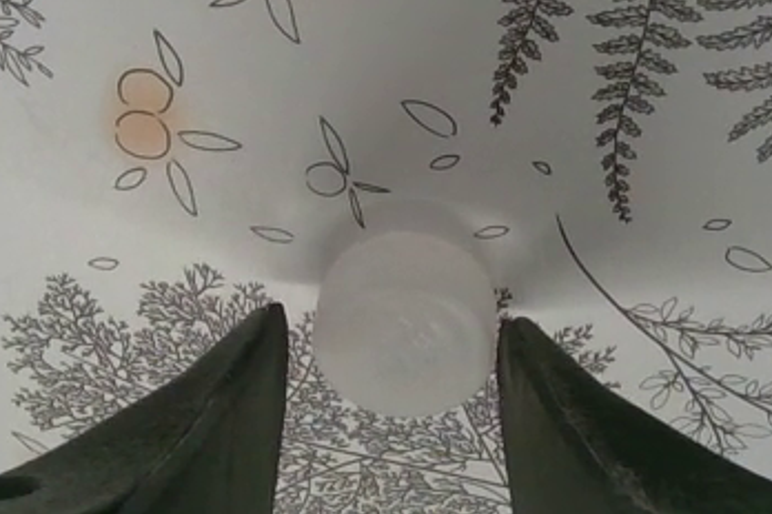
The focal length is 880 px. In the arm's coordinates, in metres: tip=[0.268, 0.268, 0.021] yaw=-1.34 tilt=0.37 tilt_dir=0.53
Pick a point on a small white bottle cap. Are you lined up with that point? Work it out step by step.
Small white bottle cap: pixel (404, 326)
Where the gripper would land: (391, 330)
Offset right in the image ≈ 0.003 m
Offset up in the image ≈ 0.003 m
Image right, in the arm's axes = (cos(yaw), sin(yaw)) = (cos(-1.34), sin(-1.34)) = (0.229, -0.973)
Image up, in the arm's axes = (-sin(yaw), cos(yaw)) = (0.973, 0.229)
Move = offset right × image right + offset up × image up = 0.003 × (0.229, -0.973) + 0.003 × (0.973, 0.229) = (0.004, -0.002) m
Target = tip + move = (0.268, 0.268) + (0.004, -0.002) = (0.272, 0.266) m
Length of the move = √(0.004² + (-0.002)²) = 0.004 m
Lined up (within 0.02 m)? 0.004 < 0.02, so yes
